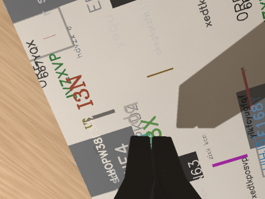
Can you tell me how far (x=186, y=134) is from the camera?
0.533 feet

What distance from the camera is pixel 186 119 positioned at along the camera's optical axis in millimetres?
160

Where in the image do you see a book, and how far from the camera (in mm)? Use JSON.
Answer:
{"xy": [207, 64], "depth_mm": 151}

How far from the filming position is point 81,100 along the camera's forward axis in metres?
0.15

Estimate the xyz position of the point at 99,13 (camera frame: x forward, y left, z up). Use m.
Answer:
(0.142, 0.013, 0.034)

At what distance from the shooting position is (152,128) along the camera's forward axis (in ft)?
0.53

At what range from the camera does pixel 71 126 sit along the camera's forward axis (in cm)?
16.0

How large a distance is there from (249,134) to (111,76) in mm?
68

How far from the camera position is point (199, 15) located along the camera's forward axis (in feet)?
0.47

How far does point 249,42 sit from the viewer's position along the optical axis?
0.15m

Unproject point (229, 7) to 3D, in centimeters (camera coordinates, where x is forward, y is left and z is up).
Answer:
(14.3, -3.9, 3.7)

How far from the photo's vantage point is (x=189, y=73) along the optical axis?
152 mm
